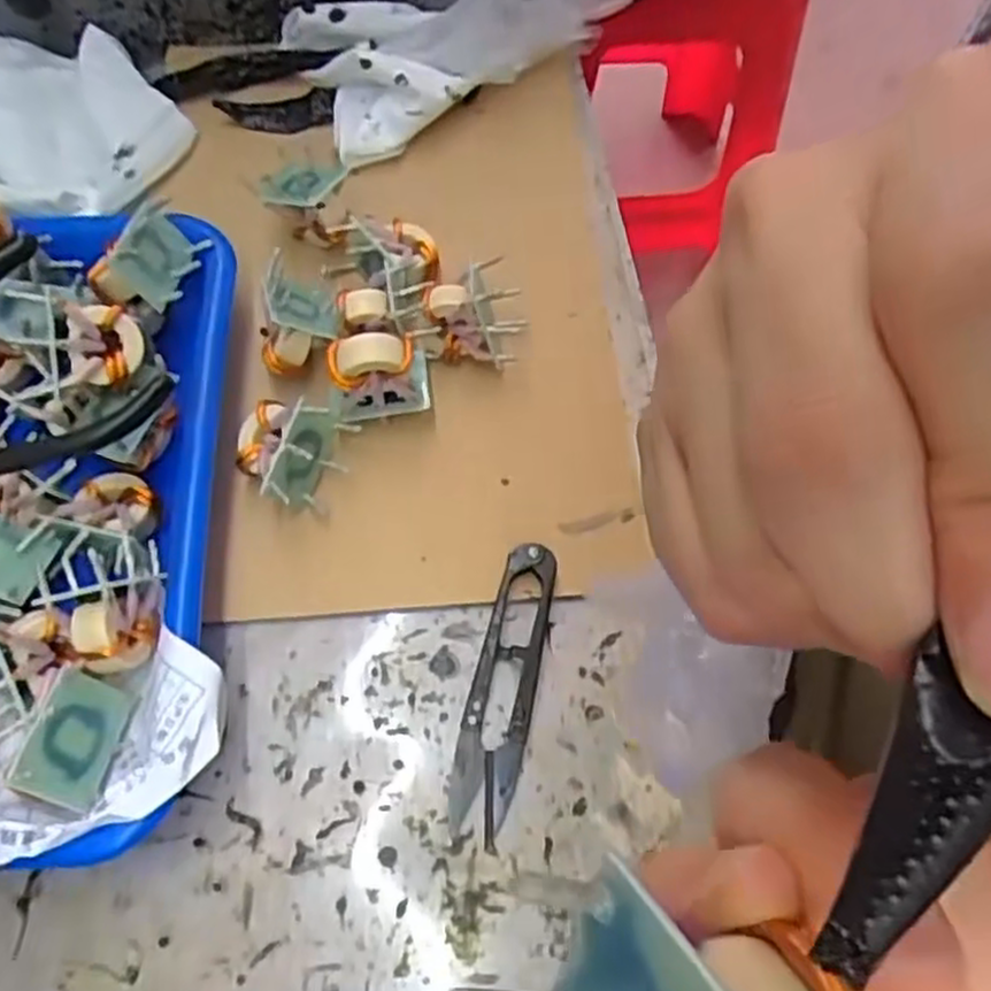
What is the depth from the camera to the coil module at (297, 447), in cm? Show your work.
Edges: (239, 431), (343, 470)
Real size across the line of sight ≈ 4.2 cm
Size in pixels = √((343 - 239)² + (470 - 431)²) = 111 px
Focal length ≈ 850 px
Depth = focal length · real size / size in pixels = 850 · 4.2 / 111 = 32.2 cm
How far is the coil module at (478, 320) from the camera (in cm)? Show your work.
Edges: (496, 257), (496, 369)
Real size across the line of sight ≈ 4.6 cm
Size in pixels = 369 - 257 = 112 px
Depth = focal length · real size / size in pixels = 850 · 4.6 / 112 = 34.9 cm
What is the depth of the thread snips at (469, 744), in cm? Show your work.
Edges: (549, 549), (485, 846)
Real size across the line of sight ≈ 10.8 cm
Size in pixels = √((549 - 485)² + (846 - 549)²) = 304 px
Depth = focal length · real size / size in pixels = 850 · 10.8 / 304 = 30.2 cm
